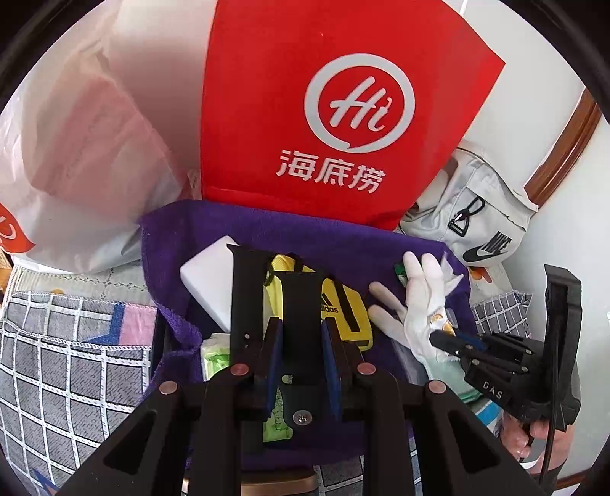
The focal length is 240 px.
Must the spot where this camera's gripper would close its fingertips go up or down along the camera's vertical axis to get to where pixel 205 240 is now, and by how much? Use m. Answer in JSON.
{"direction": "up", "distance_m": 0.057}

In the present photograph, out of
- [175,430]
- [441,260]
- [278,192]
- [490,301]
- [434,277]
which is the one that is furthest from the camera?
[490,301]

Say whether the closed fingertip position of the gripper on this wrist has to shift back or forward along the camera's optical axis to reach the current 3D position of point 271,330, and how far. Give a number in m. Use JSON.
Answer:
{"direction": "back", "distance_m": 0.024}

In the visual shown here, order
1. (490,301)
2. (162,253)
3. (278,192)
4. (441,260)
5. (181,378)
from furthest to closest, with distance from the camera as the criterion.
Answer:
(490,301) → (441,260) → (278,192) → (162,253) → (181,378)

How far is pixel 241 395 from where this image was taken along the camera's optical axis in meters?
0.070

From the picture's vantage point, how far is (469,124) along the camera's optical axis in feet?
0.476

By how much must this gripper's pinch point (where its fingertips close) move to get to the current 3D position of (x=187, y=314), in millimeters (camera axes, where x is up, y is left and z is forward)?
(-2, 86, 31)

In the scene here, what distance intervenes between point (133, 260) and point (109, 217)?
0.191ft

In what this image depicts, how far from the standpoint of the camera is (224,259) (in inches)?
6.61

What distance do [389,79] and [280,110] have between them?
3.22 inches

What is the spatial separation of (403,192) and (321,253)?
0.351 ft

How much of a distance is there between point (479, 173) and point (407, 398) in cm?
29.0

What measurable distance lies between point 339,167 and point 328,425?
213 mm

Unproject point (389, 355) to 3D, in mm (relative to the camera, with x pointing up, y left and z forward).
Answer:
(-87, -85, 203)

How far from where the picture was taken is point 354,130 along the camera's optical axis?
15.6 cm

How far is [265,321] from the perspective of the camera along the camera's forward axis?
13.7 centimetres

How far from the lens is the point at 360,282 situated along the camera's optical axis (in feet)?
0.791

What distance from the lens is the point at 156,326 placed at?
0.134 meters

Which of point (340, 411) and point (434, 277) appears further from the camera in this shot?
point (434, 277)

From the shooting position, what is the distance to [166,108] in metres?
0.188

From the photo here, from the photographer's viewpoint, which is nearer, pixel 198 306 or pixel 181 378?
pixel 181 378

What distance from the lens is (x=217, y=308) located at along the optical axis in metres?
0.153

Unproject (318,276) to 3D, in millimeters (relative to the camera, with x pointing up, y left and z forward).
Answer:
(-6, -10, 136)

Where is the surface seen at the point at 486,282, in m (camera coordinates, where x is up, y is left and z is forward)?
(-0.032, -0.354, 0.343)

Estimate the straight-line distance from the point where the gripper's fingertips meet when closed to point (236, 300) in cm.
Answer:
4.2

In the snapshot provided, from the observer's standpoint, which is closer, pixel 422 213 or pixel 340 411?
pixel 340 411

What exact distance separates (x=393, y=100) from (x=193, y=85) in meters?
0.201
